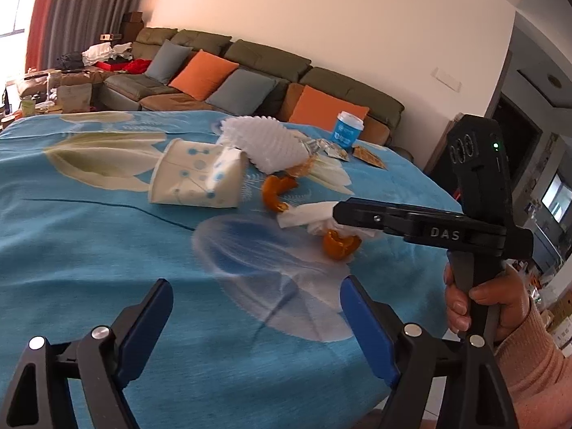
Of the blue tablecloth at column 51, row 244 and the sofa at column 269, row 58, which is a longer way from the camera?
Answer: sofa
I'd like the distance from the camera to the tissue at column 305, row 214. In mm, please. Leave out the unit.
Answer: 217
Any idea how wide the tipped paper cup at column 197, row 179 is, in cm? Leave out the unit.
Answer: 7.4
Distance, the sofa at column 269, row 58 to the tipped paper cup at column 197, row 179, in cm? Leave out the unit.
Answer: 173.3
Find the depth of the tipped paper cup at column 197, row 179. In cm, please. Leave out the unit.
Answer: 19.5
